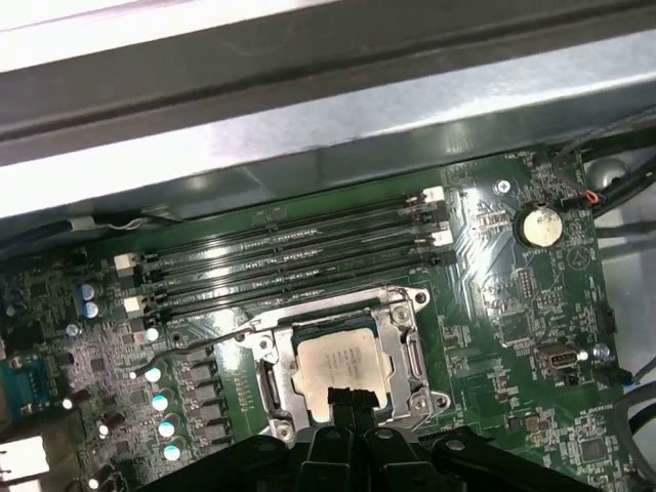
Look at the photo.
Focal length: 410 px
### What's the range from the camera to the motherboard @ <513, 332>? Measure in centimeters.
21.2 centimetres.

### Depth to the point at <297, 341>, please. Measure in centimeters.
20.5 centimetres.

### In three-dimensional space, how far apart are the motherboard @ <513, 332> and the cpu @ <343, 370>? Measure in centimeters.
9.1 centimetres.

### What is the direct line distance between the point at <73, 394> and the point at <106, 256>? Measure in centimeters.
7.1 centimetres.

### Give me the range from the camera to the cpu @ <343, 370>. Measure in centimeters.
20.3 centimetres.

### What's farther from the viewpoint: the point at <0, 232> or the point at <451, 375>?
The point at <451, 375>.

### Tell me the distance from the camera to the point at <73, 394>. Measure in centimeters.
20.3 centimetres.

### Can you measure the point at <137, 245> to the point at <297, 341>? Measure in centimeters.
9.5 centimetres.

